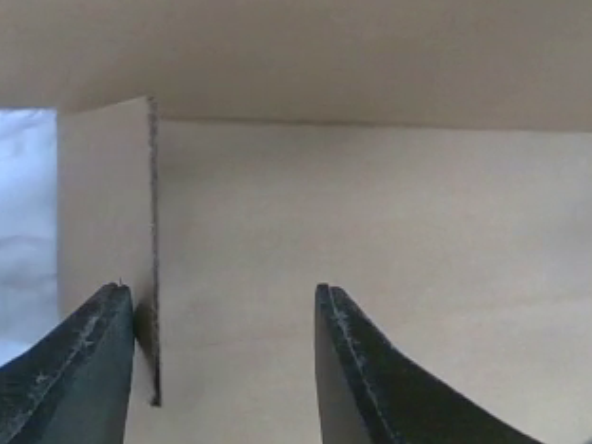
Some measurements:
What's the camera depth reading for the point at (376,192)? Roughly is fine. Answer in a sentence.
The distance between the lens and the point at (376,192) is 24 cm.
Roughly how far is the point at (340,8) from the point at (376,192) in the actual scene? Roughly is fine. Answer in a sentence.
As the crow flies, the point at (340,8) to the point at (376,192) is 9 cm.
What's the depth to the point at (393,416)? Roughly is fine. Answer in a sentence.
From the lens, the point at (393,416) is about 9 cm away.
